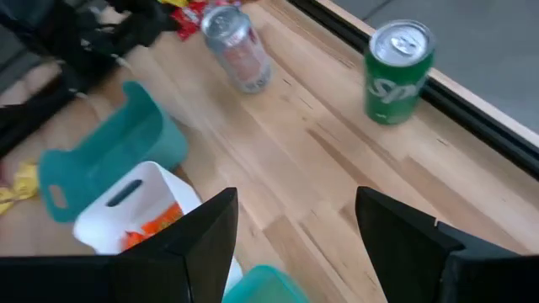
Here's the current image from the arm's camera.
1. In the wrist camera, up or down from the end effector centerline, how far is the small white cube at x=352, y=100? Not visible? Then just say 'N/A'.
N/A
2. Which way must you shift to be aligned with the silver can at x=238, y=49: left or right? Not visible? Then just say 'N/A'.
left
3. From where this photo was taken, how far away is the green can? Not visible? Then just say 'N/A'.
25.3 cm
